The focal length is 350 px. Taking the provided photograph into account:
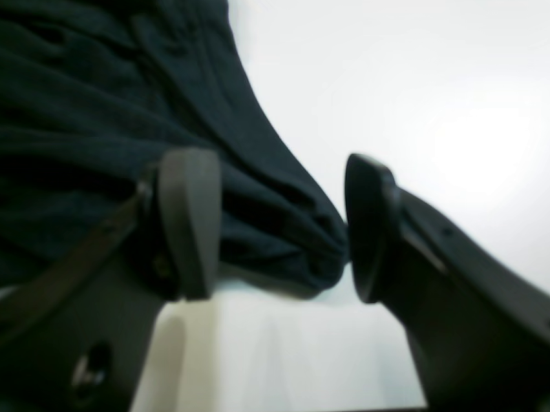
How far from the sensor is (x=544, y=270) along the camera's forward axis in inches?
6.96

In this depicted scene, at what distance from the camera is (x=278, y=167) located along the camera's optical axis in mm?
165

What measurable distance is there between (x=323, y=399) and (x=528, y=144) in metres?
0.17

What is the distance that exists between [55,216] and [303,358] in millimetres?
130

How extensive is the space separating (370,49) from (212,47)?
0.09m

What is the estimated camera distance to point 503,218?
0.18 meters

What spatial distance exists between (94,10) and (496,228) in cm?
24.2

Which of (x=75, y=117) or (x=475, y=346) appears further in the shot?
(x=75, y=117)

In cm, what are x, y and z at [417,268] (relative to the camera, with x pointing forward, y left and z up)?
(7.5, -3.0, -1.3)

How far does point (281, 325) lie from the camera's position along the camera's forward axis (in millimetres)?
173

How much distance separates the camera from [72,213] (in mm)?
159

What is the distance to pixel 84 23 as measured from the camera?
185 millimetres

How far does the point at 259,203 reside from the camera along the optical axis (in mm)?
158

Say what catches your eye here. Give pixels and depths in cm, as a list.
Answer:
- table [480,101]: 20.1 cm
- t-shirt [28,101]: 17.0 cm

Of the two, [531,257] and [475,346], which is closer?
[475,346]

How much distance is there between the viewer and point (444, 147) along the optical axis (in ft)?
0.64

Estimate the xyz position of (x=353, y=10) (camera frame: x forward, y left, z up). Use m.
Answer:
(0.218, -0.049, 0.122)
